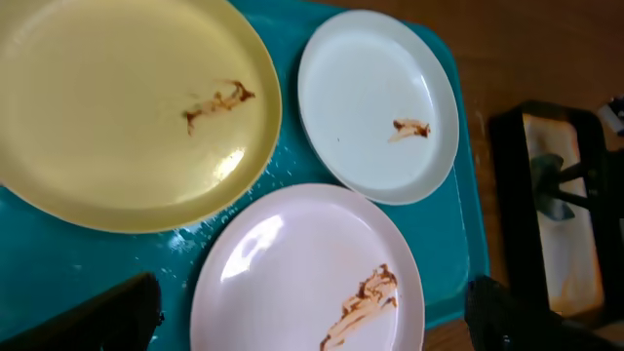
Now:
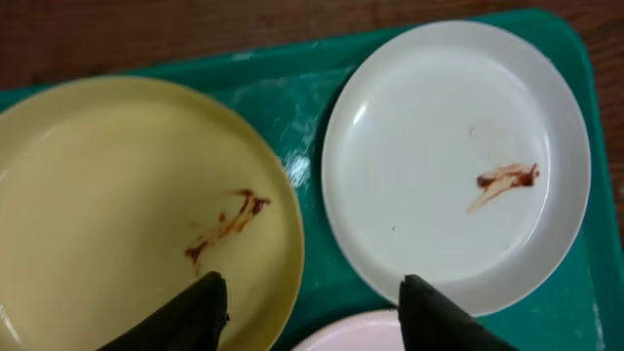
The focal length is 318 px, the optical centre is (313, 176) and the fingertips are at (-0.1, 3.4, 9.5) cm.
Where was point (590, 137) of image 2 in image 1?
[459, 117]
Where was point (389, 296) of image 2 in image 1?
[341, 180]
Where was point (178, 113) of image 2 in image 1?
[197, 11]
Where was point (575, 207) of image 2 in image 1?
[451, 153]
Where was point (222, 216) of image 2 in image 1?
[218, 95]
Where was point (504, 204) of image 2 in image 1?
[410, 144]
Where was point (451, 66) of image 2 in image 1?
[376, 45]
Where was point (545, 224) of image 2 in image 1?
[434, 163]
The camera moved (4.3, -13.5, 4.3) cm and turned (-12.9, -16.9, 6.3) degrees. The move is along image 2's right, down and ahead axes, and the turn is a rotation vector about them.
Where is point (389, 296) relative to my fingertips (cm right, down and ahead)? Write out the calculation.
Match in image 1: (341, 180)
Lens distortion: small
Corrected for the turn = (341, 180) rotated by (12.9, 16.9, -6.3) degrees = (439, 95)
Shift in y = 95 − 296 = -201 px
Pixels from centre = 95 − 176 = -81 px
Depth = (focal length × move down − pixels from centre × move ahead) / shift = (318 × (-13.5) − (-81) × 4.3) / (-201) = (-4293 − (-348.3)) / (-201) = -3944.7 / (-201) = 19.6 cm
Right of the camera = (x − centre x) × depth / focal length = (389 − 313) × 19.6 / 318 = 4.7 cm
Down from the camera = (y − centre y) × depth / focal length = (296 − 176) × 19.6 / 318 = 7.4 cm
Offset = (right, down, depth) − fingertips = (4.7, 7.4, 19.6) − (-0.1, 3.4, 9.5) = (4.8, 4.0, 10.1) cm
Between the fingers? no
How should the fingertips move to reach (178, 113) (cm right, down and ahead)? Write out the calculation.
Match in image 1: (197, 11)
Lens distortion: small
Corrected for the turn = (197, 11) rotated by (12.9, 16.9, -6.3) degrees = (264, -66)
Shift in y = -66 − 113 = -179 px
Pixels from centre = -66 − 176 = -242 px
Depth = (focal length × move down − pixels from centre × move ahead) / shift = (318 × (-13.5) − (-242) × 4.3) / (-179) = (-4293 − (-1040.6)) / (-179) = -3252.4 / (-179) = 18.2 cm
Right of the camera = (x − centre x) × depth / focal length = (178 − 313) × 18.2 / 318 = -7.7 cm
Down from the camera = (y − centre y) × depth / focal length = (113 − 176) × 18.2 / 318 = -3.6 cm
Offset = (right, down, depth) − fingertips = (-7.7, -3.6, 18.2) − (-0.1, 3.4, 9.5) = (-7.6, -7.0, 8.7) cm
Between the fingers? no
